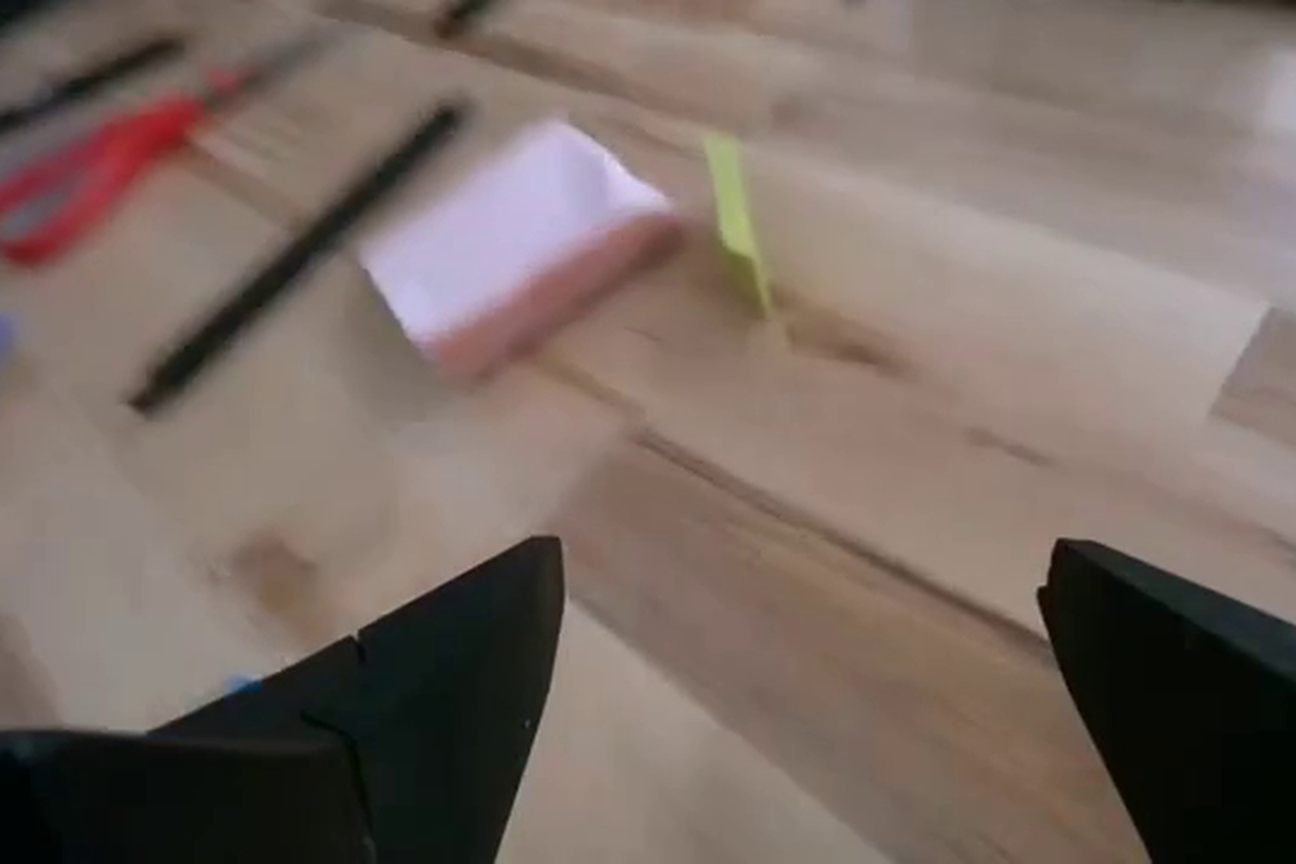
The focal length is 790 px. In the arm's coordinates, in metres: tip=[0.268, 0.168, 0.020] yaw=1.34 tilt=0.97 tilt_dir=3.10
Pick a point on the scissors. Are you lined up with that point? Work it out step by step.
Scissors: at (46, 202)
Where the gripper would land if it went straight down: (855, 657)
Gap right in the image ≈ -0.295 m
Gap up in the image ≈ 0.194 m
Image right, in the arm's axes = (cos(yaw), sin(yaw)) = (cos(1.34), sin(1.34)) = (0.229, 0.973)
Image up, in the arm's axes = (-sin(yaw), cos(yaw)) = (-0.973, 0.229)
Move = gap right × image right + gap up × image up = -0.295 × (0.229, 0.973) + 0.194 × (-0.973, 0.229) = (-0.256, -0.243) m
Goal = tip + move = (0.268, 0.168) + (-0.256, -0.243) = (0.012, -0.075) m
Distance to move = √((-0.256)² + (-0.243)²) = 0.353 m
Lined up (within 0.02 m)? 0.353 ≥ 0.02, so no
